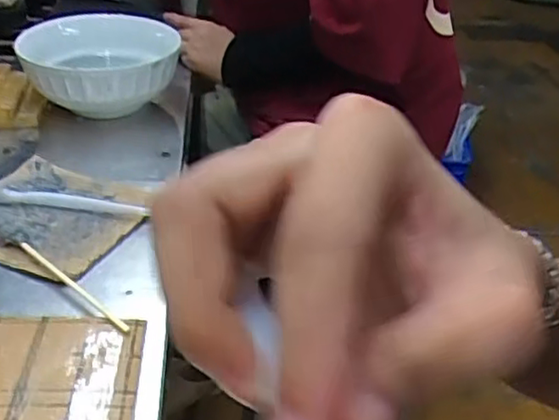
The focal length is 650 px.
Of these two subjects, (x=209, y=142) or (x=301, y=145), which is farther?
(x=209, y=142)

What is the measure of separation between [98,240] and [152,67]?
0.236 meters

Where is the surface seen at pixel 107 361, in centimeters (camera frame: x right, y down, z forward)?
(-11.1, 9.8, 41.5)

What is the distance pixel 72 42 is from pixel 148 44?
96 millimetres

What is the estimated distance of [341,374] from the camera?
0.387 ft

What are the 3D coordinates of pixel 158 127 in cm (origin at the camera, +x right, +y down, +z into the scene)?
(-13.5, -9.1, 71.5)

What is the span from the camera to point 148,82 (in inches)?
27.67

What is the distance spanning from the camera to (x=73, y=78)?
655mm

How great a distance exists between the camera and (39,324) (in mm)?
436

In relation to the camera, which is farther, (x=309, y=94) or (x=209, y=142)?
(x=209, y=142)

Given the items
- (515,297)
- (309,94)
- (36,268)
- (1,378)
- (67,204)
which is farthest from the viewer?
(309,94)

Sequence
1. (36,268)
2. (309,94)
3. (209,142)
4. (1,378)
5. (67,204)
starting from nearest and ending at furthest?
(1,378)
(36,268)
(67,204)
(309,94)
(209,142)

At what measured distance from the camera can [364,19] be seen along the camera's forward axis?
2.335 ft

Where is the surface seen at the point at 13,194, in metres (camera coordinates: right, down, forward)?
(-0.231, -0.013, 0.559)

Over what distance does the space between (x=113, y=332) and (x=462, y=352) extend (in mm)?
340

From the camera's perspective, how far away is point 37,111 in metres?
0.711

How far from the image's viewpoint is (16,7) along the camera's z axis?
1.061m

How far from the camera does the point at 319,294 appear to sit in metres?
0.125

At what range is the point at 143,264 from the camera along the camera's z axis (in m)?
0.518

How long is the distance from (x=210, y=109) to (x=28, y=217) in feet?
1.707

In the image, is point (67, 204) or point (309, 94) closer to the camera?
point (67, 204)

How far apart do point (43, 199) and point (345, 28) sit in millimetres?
365

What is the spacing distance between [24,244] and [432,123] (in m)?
0.569
